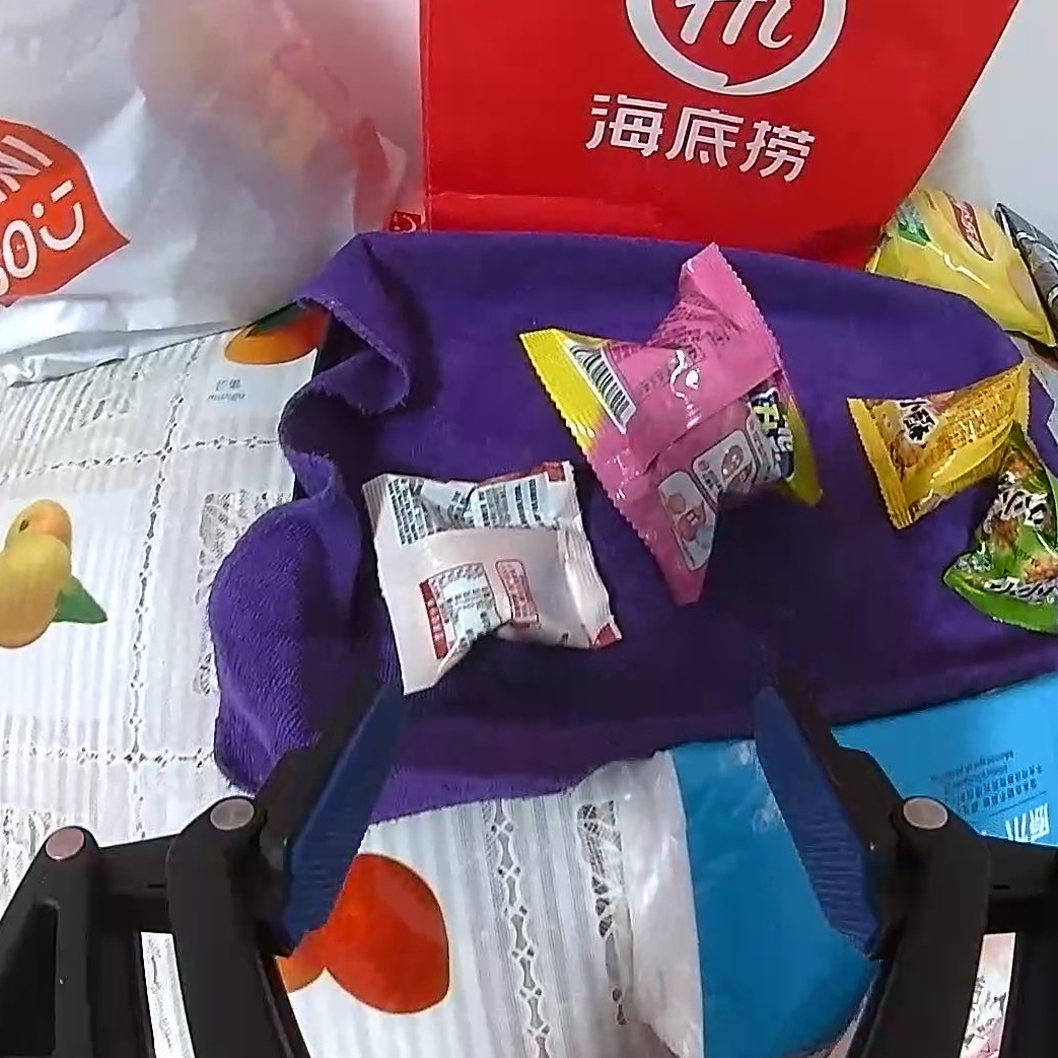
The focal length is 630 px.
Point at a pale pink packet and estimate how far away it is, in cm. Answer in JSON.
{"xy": [472, 558], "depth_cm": 18.0}
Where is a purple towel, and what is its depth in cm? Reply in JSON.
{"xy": [821, 590], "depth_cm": 22.3}
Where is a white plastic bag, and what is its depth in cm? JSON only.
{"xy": [144, 155], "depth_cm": 14.4}
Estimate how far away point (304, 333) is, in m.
0.252
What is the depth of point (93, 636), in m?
0.177
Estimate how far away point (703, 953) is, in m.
0.115
